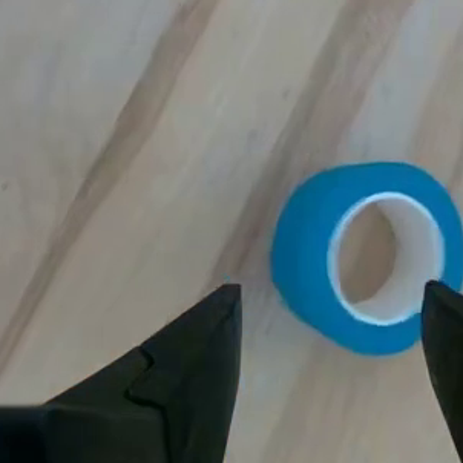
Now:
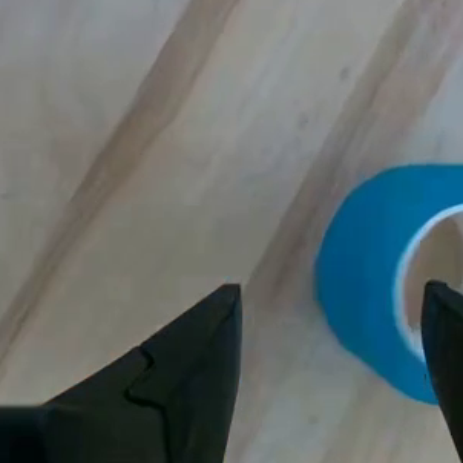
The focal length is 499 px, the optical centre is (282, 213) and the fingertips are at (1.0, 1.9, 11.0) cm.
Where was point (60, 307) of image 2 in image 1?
[62, 298]
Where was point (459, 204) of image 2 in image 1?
[373, 192]
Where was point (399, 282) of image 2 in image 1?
[333, 258]
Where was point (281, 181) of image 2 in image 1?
[237, 184]
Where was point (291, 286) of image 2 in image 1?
[250, 268]
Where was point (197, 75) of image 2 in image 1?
[164, 105]
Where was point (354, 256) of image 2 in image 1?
[296, 239]
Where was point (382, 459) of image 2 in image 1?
[338, 410]
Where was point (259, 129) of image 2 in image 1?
[218, 143]
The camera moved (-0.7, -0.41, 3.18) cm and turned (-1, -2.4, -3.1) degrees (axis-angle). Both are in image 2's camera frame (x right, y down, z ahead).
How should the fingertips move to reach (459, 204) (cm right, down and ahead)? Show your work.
Match in image 1: (373, 192)
Lens distortion: small
Without the rotation = (373, 192) rotated by (1, 2.4, 3.1) degrees = (396, 189)
Parallax in x = 396 − 459 = -63 px
Pixels from centre = 396 − 282 = 114 px
Depth = (focal length × move right − pixels from centre × move ahead) ÷ parallax = (499 × (-0.7) − 114 × 3.18) ÷ (-63) = (-349.3 − 362.52) ÷ (-63) = -711.82 ÷ (-63) = 11.3 cm
Right of the camera = (x − centre x) × depth ÷ focal length = (459 − 282) × 11.3 ÷ 499 = 4.0 cm
Down from the camera = (y − centre y) × depth ÷ focal length = (204 − 213) × 11.3 ÷ 499 = -0.2 cm
From the fingertips = (right, down, depth) − fingertips = (4.0, -0.2, 11.3) − (1.0, 1.9, 11.0) = (3.0, -2.1, 0.3) cm
Would the fingertips close on that exact spot? no
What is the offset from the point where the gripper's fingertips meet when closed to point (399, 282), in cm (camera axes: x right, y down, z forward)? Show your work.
Match in image 1: (333, 258)
Lens distortion: small
Without the rotation = (333, 258) rotated by (1, 2.4, 3.1) degrees = (352, 253)
Parallax in x = 352 − 399 = -47 px
Pixels from centre = 352 − 282 = 70 px
Depth = (focal length × move right − pixels from centre × move ahead) ÷ parallax = (499 × (-0.7) − 70 × 3.18) ÷ (-47) = (-349.3 − 222.6) ÷ (-47) = -571.9 ÷ (-47) = 12.2 cm
Right of the camera = (x − centre x) × depth ÷ focal length = (399 − 282) × 12.2 ÷ 499 = 2.9 cm
Down from the camera = (y − centre y) × depth ÷ focal length = (282 − 213) × 12.2 ÷ 499 = 1.7 cm
From the fingertips = (right, down, depth) − fingertips = (2.9, 1.7, 12.2) − (1.0, 1.9, 11.0) = (1.9, -0.2, 1.2) cm
Would the fingertips close on that exact spot? maybe
